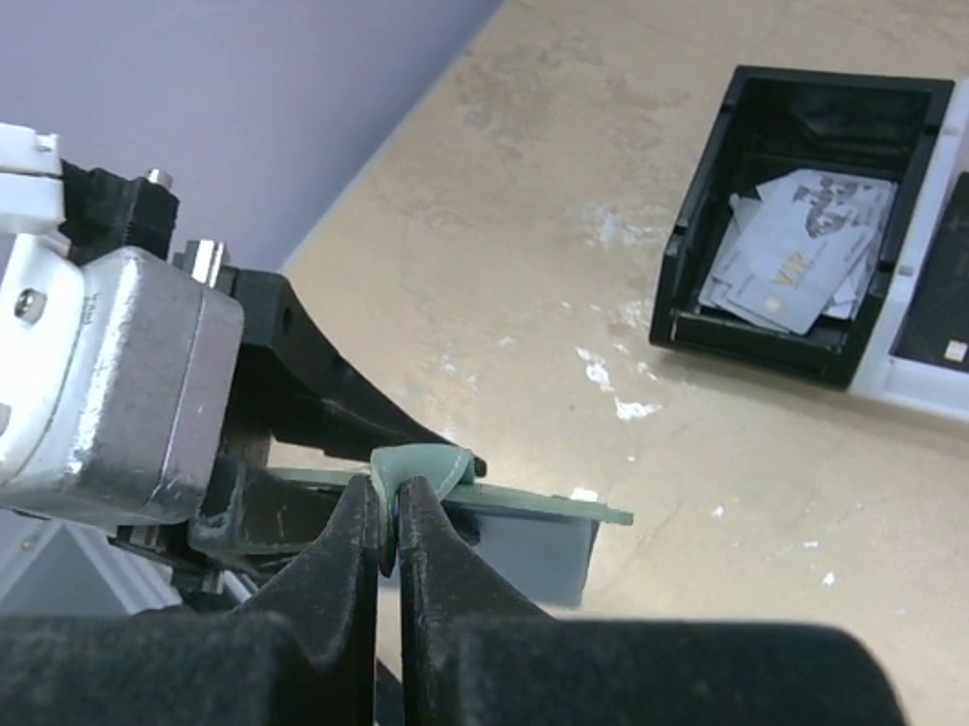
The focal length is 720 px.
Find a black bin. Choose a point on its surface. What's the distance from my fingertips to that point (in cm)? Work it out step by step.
Where the fingertips would meet: pixel (391, 492), depth ≈ 15.0 cm
Black bin: pixel (783, 123), depth ≈ 47.8 cm
Forward = object depth - fingertip depth = 47.8 - 15.0 = 32.8 cm
Right of the fingertips ≈ 26.2 cm
Down from the fingertips ≈ -21.4 cm
Total distance = √(forward² + right² + down²) = √(32.8² + 26.2² + (-21.4)²) = 47.1 cm
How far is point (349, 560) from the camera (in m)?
0.10
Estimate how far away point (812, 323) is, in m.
0.45
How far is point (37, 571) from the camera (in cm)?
64.8
